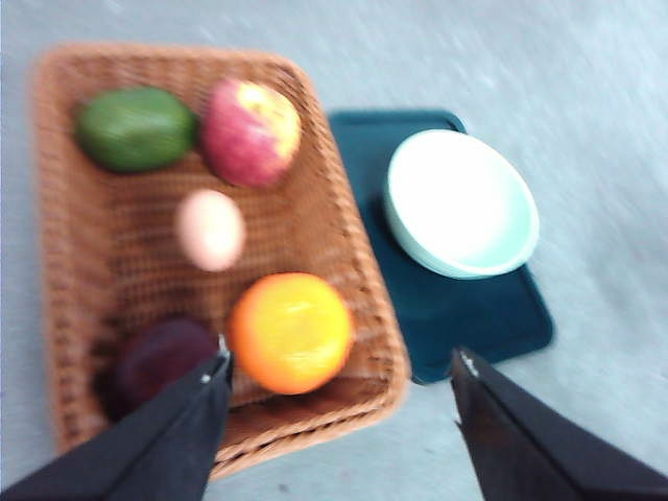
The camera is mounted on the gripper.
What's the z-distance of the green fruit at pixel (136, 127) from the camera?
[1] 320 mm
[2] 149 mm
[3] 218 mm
[1] 320 mm
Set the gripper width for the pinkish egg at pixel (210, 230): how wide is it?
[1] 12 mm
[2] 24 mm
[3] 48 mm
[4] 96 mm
[3] 48 mm
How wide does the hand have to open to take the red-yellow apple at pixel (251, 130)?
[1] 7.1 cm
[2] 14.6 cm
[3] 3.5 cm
[1] 7.1 cm
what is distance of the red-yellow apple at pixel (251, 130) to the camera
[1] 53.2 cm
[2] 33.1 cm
[2] 33.1 cm
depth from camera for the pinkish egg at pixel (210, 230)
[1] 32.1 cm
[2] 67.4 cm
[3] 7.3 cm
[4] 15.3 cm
[1] 32.1 cm
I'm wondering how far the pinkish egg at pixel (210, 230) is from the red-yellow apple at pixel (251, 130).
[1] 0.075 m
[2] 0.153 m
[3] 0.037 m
[1] 0.075 m
